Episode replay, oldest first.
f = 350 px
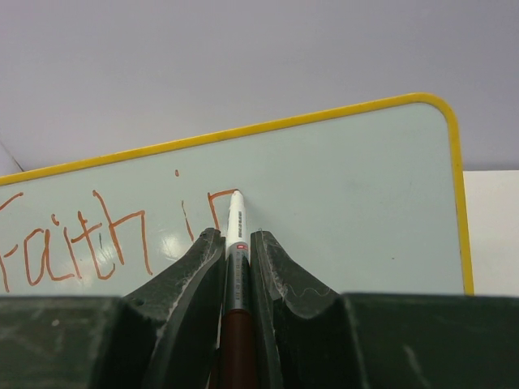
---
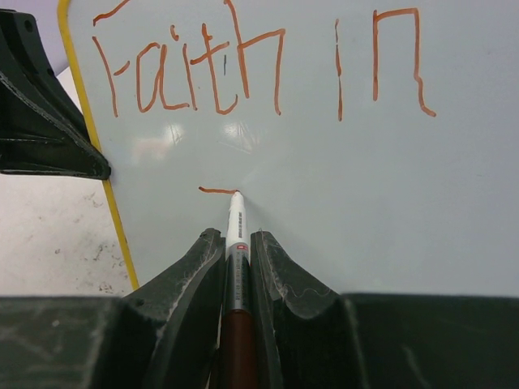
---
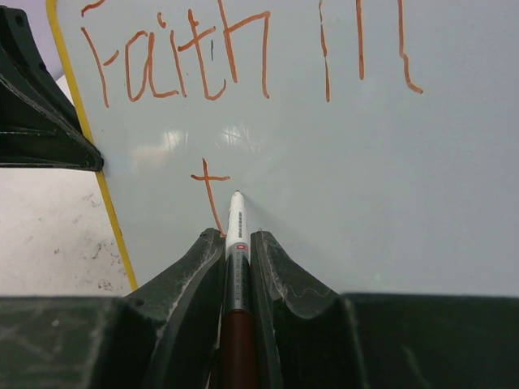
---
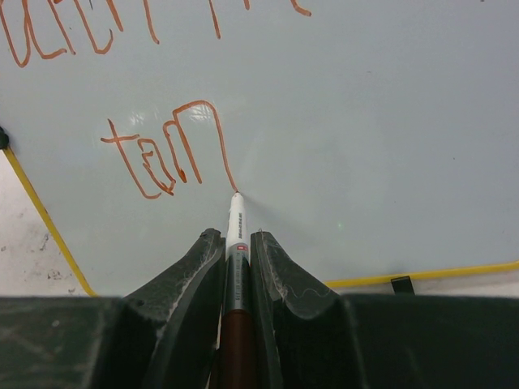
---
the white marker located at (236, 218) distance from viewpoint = 7.0 inches
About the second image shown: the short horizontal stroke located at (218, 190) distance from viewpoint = 9.3 inches
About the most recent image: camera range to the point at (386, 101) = 7.9 inches
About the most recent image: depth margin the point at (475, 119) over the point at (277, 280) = 4.4 inches
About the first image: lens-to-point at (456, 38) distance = 17.4 inches
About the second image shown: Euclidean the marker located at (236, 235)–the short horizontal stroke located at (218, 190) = 3.5 inches
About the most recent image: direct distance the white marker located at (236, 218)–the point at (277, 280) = 3.7 inches
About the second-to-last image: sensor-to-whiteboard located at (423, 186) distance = 8.4 inches
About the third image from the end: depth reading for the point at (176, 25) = 7.8 inches
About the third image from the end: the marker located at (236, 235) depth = 6.0 inches
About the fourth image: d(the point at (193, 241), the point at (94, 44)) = 5.7 inches
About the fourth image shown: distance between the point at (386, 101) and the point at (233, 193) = 4.3 inches
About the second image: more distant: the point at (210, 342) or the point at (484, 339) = the point at (210, 342)
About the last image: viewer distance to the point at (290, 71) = 7.7 inches
